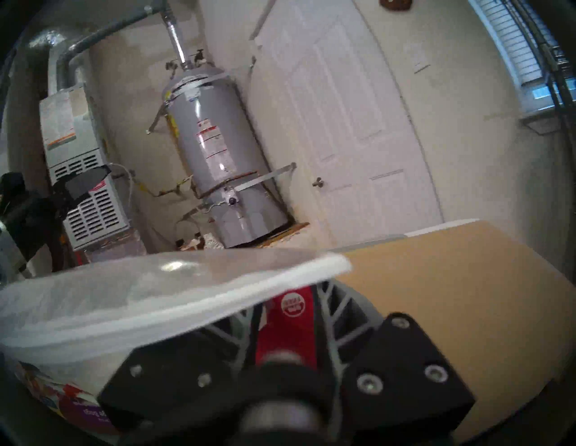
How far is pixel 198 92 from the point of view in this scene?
157.3 cm

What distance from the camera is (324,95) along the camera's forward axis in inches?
47.06

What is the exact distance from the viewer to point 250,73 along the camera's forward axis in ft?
5.437

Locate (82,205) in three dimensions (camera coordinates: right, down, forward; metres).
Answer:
(-1.166, -0.071, 1.078)

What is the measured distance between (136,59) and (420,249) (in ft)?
9.586

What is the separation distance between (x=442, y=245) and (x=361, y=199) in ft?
3.483

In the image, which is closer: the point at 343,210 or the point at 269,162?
the point at 343,210

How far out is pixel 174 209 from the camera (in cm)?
198.5

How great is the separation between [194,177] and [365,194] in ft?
4.198

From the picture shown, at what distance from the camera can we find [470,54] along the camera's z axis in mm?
540

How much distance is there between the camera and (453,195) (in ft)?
2.645

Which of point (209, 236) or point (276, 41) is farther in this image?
point (209, 236)

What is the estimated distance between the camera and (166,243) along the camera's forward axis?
186.5cm

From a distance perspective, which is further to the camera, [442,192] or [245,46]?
[245,46]

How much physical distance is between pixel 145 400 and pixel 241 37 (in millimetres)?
2128

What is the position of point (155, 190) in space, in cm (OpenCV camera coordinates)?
(-119.3, -25.3, 192.3)

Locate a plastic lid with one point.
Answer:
(187, 299)

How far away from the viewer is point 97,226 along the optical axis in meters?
1.112
